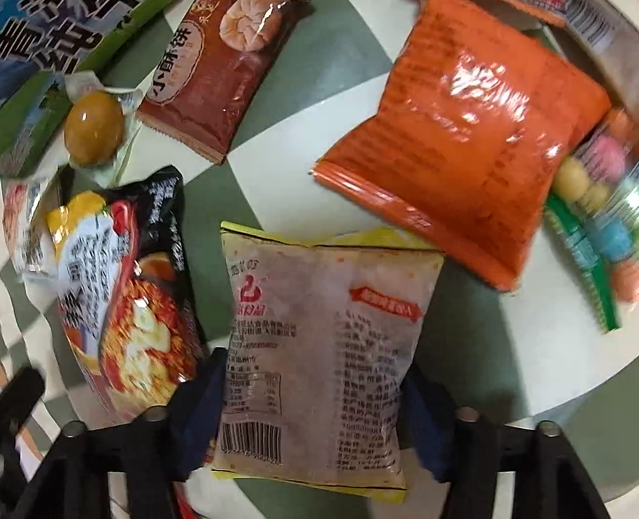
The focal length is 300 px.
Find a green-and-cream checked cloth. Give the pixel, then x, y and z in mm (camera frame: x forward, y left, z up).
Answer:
[529, 374], at (98, -89, -47)

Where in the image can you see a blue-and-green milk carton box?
(18, 40)

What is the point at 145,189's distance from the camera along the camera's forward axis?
139 mm

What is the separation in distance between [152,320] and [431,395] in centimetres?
13.1

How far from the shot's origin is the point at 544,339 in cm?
9.6

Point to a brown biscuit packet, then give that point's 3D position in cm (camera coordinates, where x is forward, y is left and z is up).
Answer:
(224,60), at (11.4, 4.3, 9.4)

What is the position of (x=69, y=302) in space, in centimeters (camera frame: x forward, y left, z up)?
(14.5, 16.3, -2.6)

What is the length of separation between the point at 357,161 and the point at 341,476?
11.1cm

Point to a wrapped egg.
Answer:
(94, 126)

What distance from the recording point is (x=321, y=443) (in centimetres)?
8.9

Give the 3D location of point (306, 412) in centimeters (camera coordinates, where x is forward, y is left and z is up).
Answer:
(9.1, 0.4, -5.1)

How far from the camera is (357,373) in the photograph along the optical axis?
3.71 inches

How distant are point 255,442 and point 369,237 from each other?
84 mm

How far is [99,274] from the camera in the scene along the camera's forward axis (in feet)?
0.455

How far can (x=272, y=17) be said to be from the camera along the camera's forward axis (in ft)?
0.342

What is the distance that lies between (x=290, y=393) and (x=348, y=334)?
2.8 cm

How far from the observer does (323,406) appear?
92mm

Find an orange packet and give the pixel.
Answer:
(460,139)

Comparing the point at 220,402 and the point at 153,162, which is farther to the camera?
the point at 153,162

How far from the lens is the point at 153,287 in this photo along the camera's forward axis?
134 mm

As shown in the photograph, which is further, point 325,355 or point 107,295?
point 107,295
